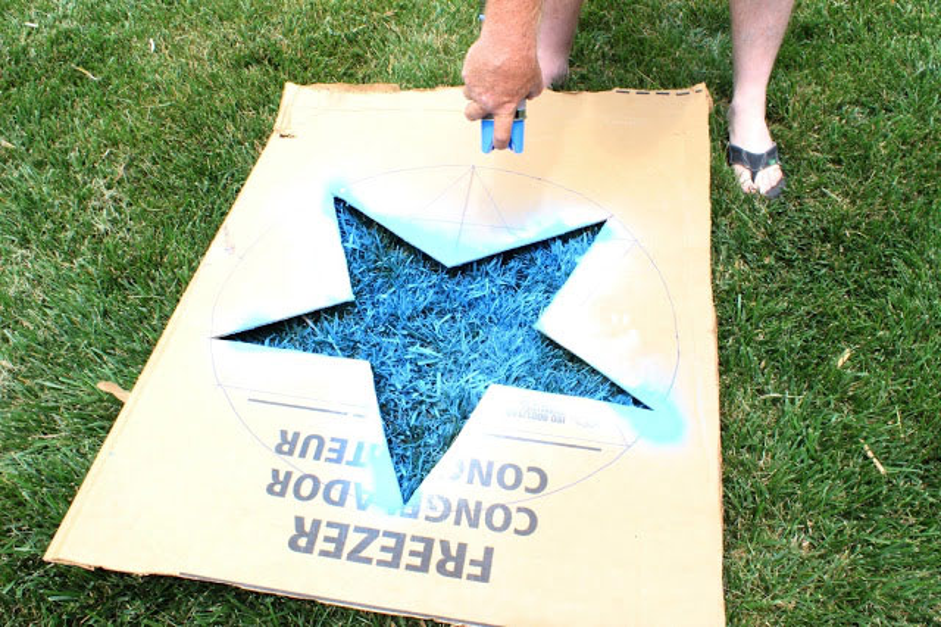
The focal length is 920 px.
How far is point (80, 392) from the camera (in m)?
1.232
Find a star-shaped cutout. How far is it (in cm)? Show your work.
Location: (443, 334)
Edge pixels: (243, 334), (634, 402)
Apparent span = √((634 − 243)² + (402 − 334)²) = 397 px
Physical span ≈ 54.9 cm
Distance = focal length × physical span ÷ apparent span = 920 × 54.9 ÷ 397 = 127.2 cm
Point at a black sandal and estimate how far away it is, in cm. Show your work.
Location: (757, 165)
Edge pixels: (730, 144), (785, 186)
Apparent span = √((785 − 730)² + (186 − 144)²) = 69 px
Physical span ≈ 10.9 cm
Distance = focal length × physical span ÷ apparent span = 920 × 10.9 ÷ 69 = 145.3 cm
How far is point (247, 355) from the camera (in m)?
1.228
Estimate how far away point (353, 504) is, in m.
1.107
